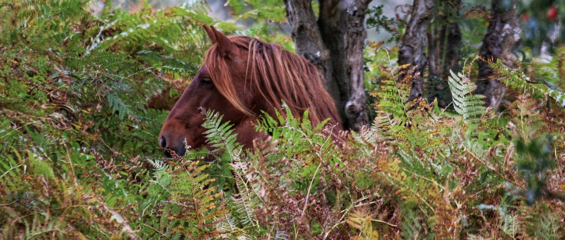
The z-distance from the camera to the green fern frond at <465, 98> is 12ft.
